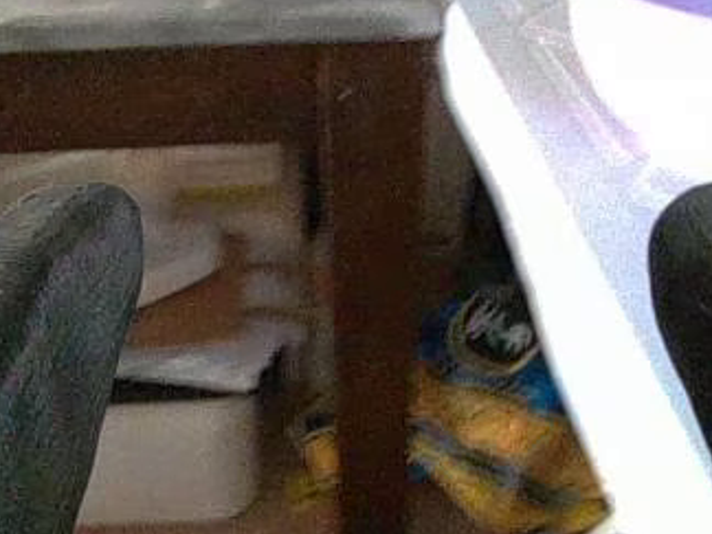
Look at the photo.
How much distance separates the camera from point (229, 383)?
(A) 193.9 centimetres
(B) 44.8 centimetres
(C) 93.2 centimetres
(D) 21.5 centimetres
C
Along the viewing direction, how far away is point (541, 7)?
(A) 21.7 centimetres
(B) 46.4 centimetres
B
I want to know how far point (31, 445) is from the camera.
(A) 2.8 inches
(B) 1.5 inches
A
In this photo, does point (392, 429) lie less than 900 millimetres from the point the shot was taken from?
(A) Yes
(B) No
A
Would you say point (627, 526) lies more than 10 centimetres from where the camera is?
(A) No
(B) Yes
B
